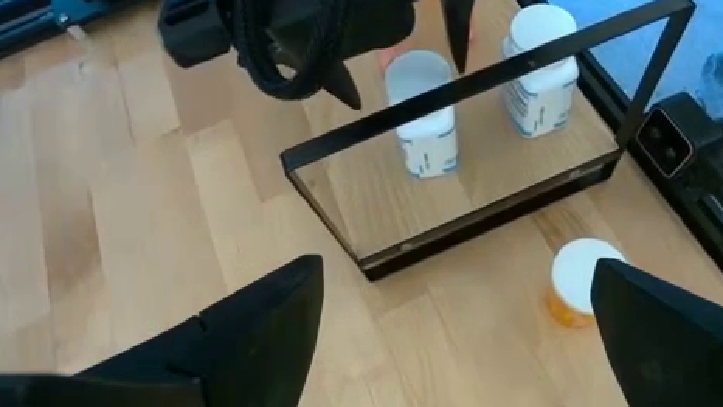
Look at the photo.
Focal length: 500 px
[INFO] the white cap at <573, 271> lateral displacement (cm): right: 8.4
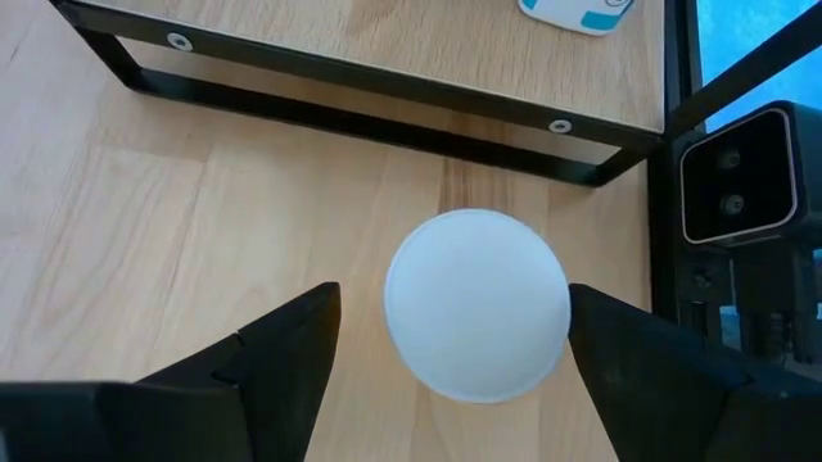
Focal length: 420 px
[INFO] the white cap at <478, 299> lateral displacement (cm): right: 0.5
